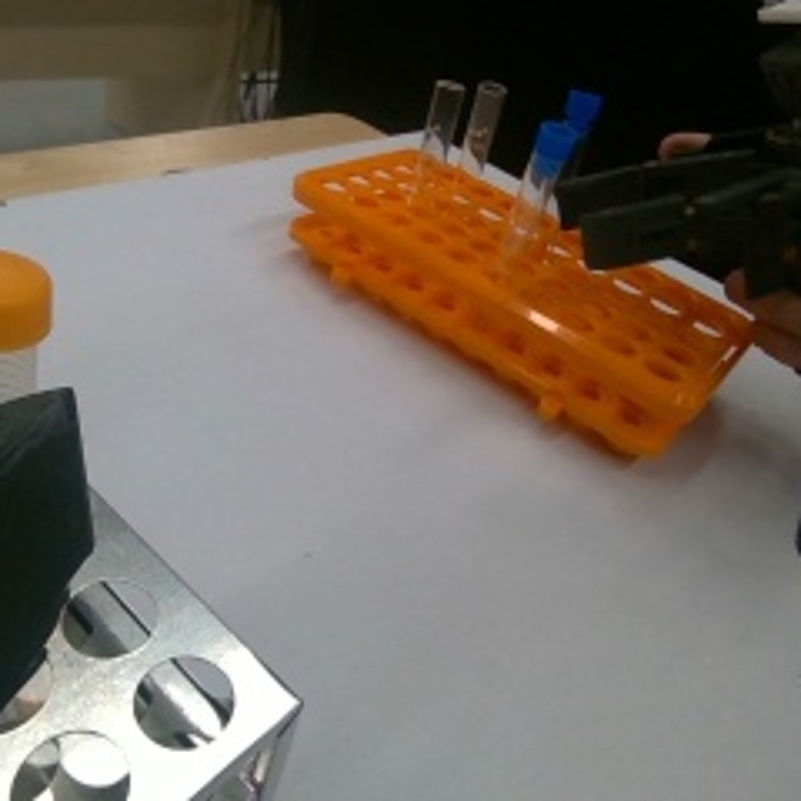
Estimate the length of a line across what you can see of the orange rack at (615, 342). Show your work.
Physical size ≈ 23.8 cm
Edges: (295, 188), (709, 399)
Size in pixels = √((709 - 295)² + (399 - 188)²) = 465 px
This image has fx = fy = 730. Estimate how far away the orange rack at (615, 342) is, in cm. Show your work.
Distance = focal length · physical size / size in pixels = 730 · 23.8 / 465 = 37.4 cm
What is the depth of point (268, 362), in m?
0.348
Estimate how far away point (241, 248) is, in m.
0.425
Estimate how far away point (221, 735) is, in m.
0.133
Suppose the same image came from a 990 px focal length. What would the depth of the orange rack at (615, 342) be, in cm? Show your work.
Distance = focal length · physical size / size in pixels = 990 · 23.8 / 465 = 50.7 cm
